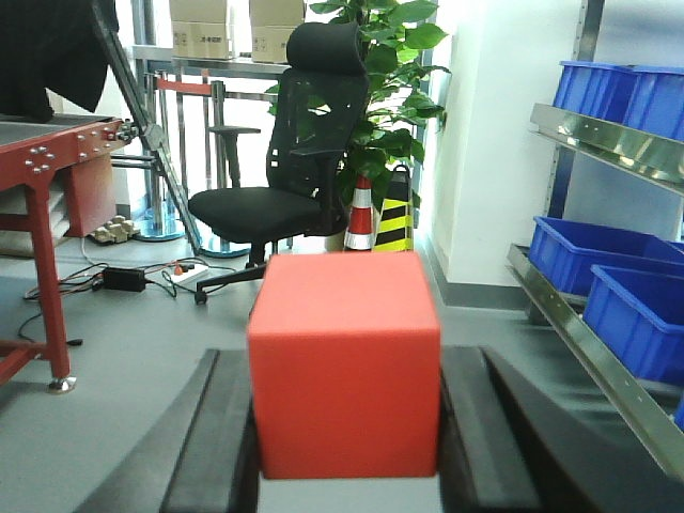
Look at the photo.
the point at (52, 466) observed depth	1.40 meters
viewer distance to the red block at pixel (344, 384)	0.09 meters
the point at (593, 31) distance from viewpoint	1.90 meters
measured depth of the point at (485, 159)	2.15 meters
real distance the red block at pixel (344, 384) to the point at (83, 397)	1.85 meters
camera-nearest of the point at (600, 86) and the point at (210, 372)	the point at (210, 372)
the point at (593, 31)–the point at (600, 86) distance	0.47 meters
